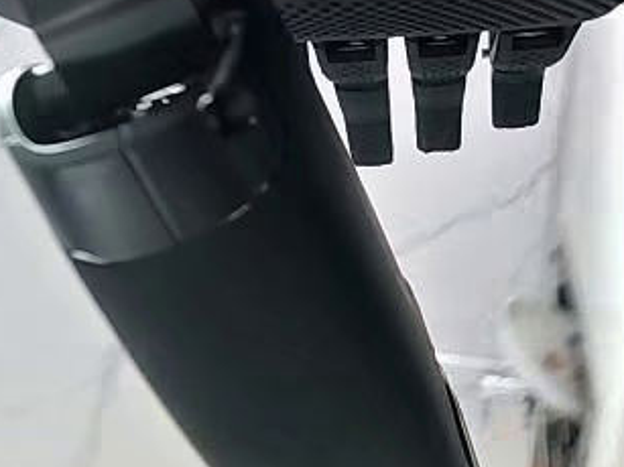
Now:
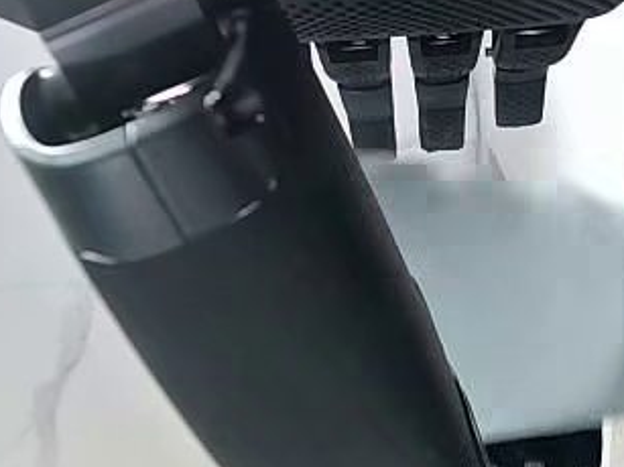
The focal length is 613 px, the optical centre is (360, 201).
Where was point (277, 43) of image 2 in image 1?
on the gripper
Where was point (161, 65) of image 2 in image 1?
on the gripper
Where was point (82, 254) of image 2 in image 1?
on the gripper
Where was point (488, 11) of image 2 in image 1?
on the gripper
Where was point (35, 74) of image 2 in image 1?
on the gripper
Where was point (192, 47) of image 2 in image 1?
on the gripper
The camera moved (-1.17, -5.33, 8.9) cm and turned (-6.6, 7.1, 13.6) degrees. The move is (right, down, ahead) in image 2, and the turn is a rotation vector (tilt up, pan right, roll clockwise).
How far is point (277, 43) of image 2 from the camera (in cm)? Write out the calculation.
In image 1: it moves with the camera, so can't triangulate
Estimated depth ≈ 6.2 cm
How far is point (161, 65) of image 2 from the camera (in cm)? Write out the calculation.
In image 1: it moves with the camera, so can't triangulate
Estimated depth ≈ 5.8 cm
